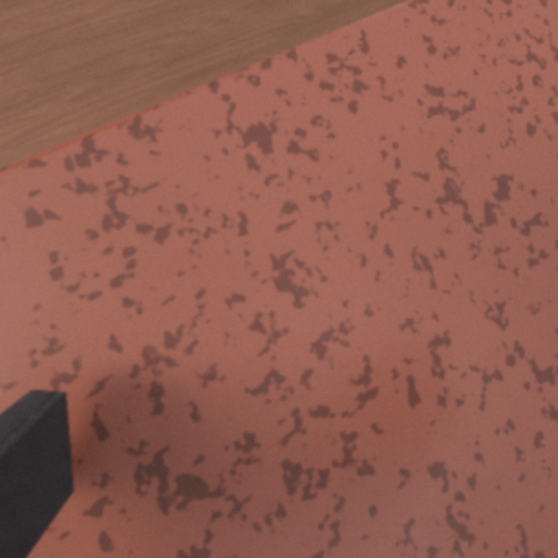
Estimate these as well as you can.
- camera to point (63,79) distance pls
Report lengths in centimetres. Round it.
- Around 75 cm.
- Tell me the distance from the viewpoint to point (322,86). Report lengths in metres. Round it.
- Around 0.11 m.
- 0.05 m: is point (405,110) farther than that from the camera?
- Yes.
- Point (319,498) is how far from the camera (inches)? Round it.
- Around 4 in.
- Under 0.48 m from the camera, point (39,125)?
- No.
